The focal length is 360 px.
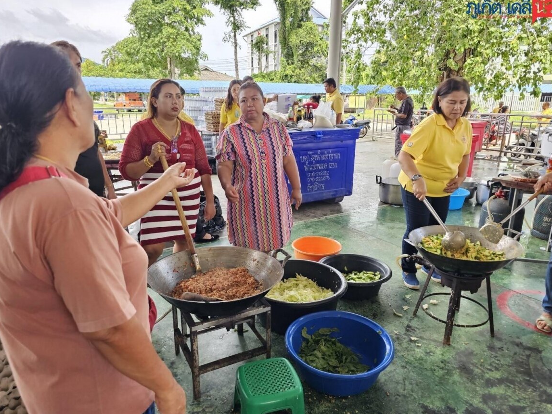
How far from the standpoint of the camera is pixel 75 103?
2.83ft

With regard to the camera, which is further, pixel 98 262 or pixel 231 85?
pixel 231 85

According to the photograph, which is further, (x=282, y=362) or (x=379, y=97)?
(x=379, y=97)

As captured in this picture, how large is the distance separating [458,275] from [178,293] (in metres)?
1.88

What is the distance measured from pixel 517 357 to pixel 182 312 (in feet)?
7.62

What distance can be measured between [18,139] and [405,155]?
2.70m

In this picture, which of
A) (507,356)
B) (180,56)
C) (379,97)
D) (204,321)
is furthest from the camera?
(379,97)

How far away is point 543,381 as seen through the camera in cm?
227

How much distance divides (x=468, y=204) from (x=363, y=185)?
204 cm

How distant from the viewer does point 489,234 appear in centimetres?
269

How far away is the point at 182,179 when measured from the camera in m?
1.74

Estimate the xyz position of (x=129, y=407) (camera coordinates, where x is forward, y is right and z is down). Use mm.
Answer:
(1015, -414, 570)

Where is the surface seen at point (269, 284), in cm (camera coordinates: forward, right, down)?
(198, -3, 43)

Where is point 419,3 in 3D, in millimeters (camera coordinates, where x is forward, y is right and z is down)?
(6575, 2648, -3748)

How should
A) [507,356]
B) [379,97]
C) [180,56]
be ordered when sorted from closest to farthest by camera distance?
1. [507,356]
2. [180,56]
3. [379,97]

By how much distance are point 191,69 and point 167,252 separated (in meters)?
19.4

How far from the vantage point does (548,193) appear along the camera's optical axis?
10.7 feet

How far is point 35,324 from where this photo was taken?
850mm

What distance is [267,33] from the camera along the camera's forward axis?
39.2m

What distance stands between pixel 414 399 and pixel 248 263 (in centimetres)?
130

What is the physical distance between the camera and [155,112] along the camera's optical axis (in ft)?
8.74

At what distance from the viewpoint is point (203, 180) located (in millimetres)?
2895

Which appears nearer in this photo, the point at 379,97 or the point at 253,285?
the point at 253,285
